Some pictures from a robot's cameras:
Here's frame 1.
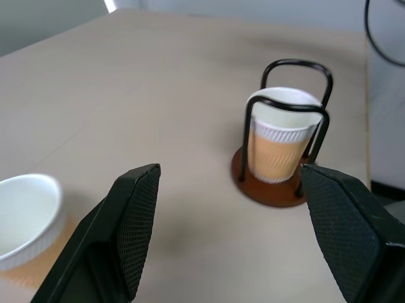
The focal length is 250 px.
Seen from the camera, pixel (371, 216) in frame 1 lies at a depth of 6 centimeters.
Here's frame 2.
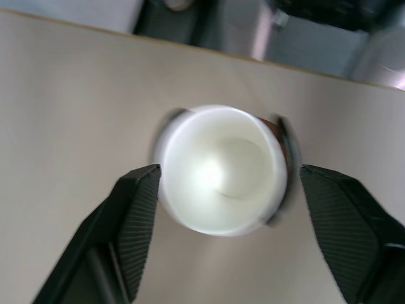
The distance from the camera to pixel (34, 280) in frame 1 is 19 centimeters.
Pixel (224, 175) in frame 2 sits 22 centimeters from the camera.
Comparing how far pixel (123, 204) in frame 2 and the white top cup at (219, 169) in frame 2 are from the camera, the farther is the white top cup at (219, 169) in frame 2.
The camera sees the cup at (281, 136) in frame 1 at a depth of 22 centimeters.
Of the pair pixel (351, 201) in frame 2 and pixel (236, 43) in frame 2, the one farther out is pixel (236, 43) in frame 2.
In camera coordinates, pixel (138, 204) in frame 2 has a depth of 7 centimeters.
